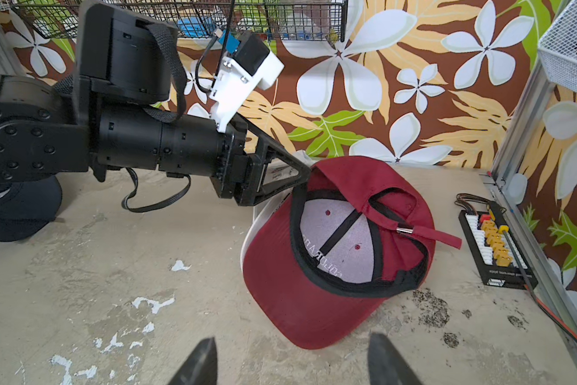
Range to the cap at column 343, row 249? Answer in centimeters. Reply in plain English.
The distance from the camera to the cap at column 343, row 249 is 46.2 centimeters.
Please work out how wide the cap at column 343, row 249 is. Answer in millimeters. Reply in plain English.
The cap at column 343, row 249 is roughly 172 millimeters across.
